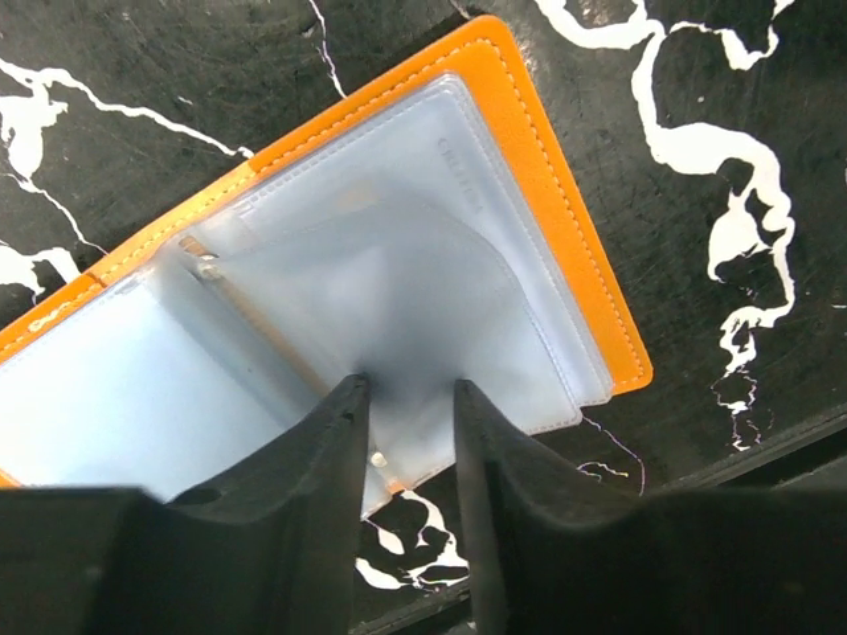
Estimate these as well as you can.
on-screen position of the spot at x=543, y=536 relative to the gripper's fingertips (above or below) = below
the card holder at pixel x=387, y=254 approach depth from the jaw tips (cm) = 1.3
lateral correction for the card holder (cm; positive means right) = -0.4
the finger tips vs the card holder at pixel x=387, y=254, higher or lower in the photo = lower
